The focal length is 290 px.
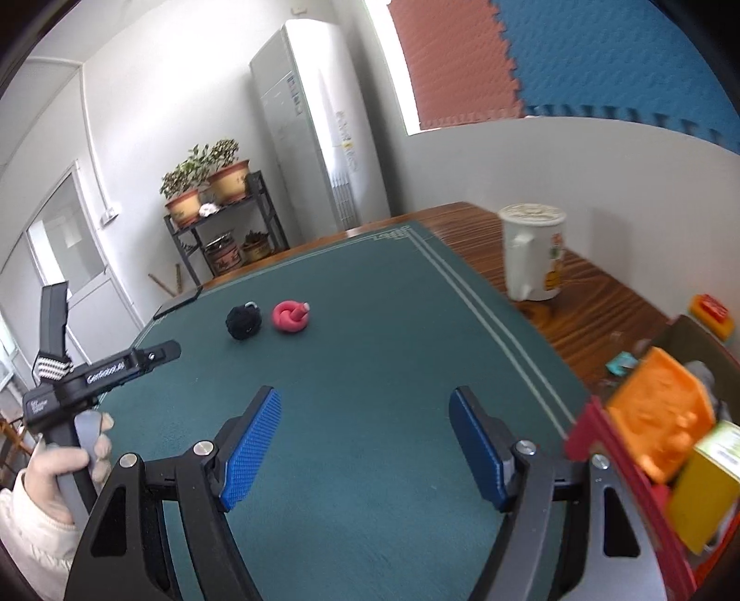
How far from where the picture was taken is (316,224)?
1.425 meters

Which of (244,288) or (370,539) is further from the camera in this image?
(244,288)

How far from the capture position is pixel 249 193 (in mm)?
1339

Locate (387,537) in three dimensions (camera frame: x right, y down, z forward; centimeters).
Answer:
(1.6, 14.6, 14.4)

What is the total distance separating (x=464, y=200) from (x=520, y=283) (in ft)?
1.796

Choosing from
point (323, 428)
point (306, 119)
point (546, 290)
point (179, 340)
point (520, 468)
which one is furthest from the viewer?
point (306, 119)

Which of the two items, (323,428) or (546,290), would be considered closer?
(323,428)

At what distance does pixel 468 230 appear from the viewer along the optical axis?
1.743 feet

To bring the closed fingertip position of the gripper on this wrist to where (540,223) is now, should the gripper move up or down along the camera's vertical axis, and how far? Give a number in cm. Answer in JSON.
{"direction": "up", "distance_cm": 13.4}

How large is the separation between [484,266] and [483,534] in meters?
0.361

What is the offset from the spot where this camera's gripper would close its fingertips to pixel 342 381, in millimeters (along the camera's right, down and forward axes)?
(-23, 30, 152)

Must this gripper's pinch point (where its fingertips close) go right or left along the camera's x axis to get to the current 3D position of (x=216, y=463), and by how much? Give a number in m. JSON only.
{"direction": "left", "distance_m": 0.043}

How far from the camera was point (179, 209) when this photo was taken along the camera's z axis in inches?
49.23

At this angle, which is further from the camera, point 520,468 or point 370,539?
point 370,539

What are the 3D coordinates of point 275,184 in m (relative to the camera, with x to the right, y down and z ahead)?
(-0.548, -0.819, 1.581)

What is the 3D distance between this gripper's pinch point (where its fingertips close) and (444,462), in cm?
10.5

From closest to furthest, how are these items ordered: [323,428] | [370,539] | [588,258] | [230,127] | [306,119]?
1. [370,539]
2. [323,428]
3. [588,258]
4. [306,119]
5. [230,127]

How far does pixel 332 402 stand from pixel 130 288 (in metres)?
2.381

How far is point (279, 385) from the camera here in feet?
0.985

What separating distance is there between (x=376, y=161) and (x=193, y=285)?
153.1 cm

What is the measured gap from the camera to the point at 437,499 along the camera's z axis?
0.522 ft

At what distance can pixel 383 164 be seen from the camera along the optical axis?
1.391 metres

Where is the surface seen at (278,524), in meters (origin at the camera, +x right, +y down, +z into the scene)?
(-0.064, 0.158, 0.165)

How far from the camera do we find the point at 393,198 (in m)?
1.542

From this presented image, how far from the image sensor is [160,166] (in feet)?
4.445

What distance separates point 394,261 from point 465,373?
0.930ft

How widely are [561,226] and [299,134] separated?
126.0 centimetres
